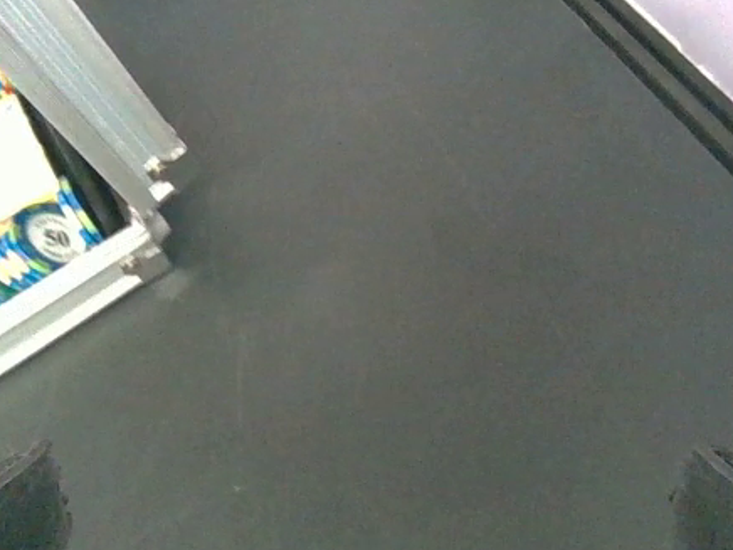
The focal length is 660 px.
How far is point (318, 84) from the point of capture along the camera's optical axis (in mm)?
346

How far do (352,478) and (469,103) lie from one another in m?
0.19

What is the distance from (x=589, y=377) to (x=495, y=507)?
5.7cm

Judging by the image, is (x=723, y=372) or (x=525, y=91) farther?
(x=525, y=91)

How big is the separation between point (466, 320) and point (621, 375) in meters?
0.06

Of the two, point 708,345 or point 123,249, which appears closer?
point 708,345

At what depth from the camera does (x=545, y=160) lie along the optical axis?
0.29 meters

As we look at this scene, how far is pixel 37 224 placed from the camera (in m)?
0.28

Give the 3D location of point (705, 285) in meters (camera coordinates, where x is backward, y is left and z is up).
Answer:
(-0.250, -0.127, -0.004)

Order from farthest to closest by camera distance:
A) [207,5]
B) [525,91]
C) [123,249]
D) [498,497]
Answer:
[207,5], [525,91], [123,249], [498,497]

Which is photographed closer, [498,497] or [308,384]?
[498,497]

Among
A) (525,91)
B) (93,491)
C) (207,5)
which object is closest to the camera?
(93,491)

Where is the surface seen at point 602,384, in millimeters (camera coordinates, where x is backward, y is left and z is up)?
(-235, -83, -39)

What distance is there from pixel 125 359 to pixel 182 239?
62 mm

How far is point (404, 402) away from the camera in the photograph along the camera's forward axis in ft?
0.80

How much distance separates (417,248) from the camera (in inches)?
11.00

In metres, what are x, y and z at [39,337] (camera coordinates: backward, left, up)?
(-0.276, 0.140, -0.027)

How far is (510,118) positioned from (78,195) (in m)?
0.20

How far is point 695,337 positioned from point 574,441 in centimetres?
6.0

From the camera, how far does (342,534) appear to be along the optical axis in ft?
0.73

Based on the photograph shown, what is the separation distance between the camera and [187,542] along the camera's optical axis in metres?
0.23

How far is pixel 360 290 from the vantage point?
27.3 cm

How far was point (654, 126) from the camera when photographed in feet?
0.97
